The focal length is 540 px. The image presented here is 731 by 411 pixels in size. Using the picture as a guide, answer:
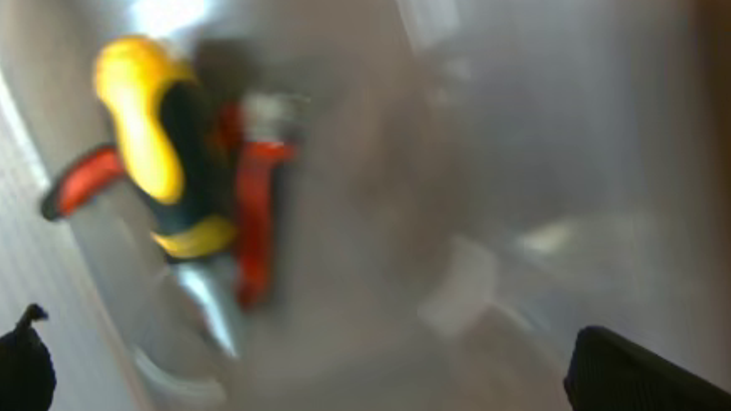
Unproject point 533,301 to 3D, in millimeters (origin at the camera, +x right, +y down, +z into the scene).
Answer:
(70, 40, 241)

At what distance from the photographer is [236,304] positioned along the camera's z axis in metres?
0.207

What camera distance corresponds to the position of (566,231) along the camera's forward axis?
235mm

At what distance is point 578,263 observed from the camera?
23.9 centimetres

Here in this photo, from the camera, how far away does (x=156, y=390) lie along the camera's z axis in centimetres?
23.0

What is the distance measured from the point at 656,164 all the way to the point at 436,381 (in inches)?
5.05

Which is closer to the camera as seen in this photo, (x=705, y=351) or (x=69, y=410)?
(x=69, y=410)

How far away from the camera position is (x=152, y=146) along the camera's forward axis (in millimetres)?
161

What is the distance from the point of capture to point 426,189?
0.729 ft

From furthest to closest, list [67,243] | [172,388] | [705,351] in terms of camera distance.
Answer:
[705,351], [172,388], [67,243]

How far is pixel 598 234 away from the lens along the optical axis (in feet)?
0.777

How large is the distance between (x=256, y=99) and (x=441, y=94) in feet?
0.236

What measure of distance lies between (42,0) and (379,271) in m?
0.168

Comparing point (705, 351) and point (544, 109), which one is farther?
point (705, 351)

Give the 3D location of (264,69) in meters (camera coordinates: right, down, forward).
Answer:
(-0.039, -0.052, 0.202)

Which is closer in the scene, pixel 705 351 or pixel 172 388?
pixel 172 388

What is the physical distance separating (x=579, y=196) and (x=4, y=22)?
0.774ft

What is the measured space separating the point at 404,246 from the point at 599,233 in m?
0.081

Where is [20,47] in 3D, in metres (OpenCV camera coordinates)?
(-0.131, -0.060, 0.188)

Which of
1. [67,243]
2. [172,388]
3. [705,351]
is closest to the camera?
[67,243]

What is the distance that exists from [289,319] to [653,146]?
0.164 m

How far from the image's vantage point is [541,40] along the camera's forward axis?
21.3cm

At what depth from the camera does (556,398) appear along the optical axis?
0.255m
